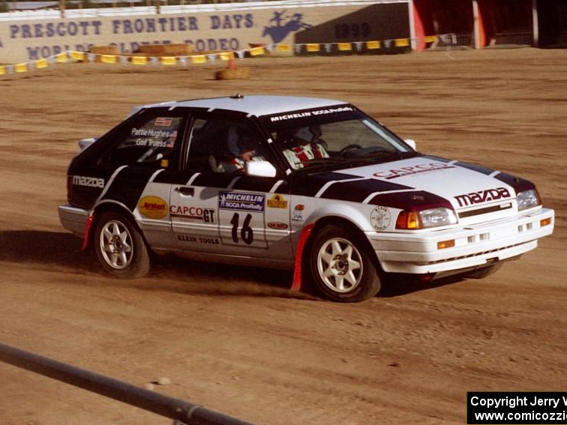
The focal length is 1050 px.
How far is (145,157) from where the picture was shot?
9.00 meters

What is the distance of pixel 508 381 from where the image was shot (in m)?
5.80

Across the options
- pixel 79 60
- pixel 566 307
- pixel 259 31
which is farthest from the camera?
pixel 259 31

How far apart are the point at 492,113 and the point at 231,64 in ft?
42.3

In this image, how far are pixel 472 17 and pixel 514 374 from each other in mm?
38988

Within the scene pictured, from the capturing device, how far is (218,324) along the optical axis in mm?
7369

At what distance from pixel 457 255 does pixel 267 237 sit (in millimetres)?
1533

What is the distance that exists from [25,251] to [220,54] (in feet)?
111

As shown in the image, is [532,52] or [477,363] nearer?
[477,363]

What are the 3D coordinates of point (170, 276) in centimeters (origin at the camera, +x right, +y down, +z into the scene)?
(-97, 55, 902)

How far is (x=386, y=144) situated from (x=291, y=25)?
43.3 meters

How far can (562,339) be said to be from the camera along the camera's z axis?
21.7 feet

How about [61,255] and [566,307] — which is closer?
[566,307]

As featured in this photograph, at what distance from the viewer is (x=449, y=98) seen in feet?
80.8

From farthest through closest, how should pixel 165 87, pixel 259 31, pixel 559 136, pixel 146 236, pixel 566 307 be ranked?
1. pixel 259 31
2. pixel 165 87
3. pixel 559 136
4. pixel 146 236
5. pixel 566 307

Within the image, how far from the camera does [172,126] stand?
28.9ft

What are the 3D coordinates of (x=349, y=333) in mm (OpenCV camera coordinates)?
(432, 801, 6925)

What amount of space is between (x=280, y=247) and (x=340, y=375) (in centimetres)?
209

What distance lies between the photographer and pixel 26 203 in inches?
536

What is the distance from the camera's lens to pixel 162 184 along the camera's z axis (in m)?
8.70

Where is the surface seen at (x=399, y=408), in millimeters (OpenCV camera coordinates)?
(604, 1024, 5475)

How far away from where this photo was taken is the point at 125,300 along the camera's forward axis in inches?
325

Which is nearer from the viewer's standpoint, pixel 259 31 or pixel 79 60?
pixel 79 60
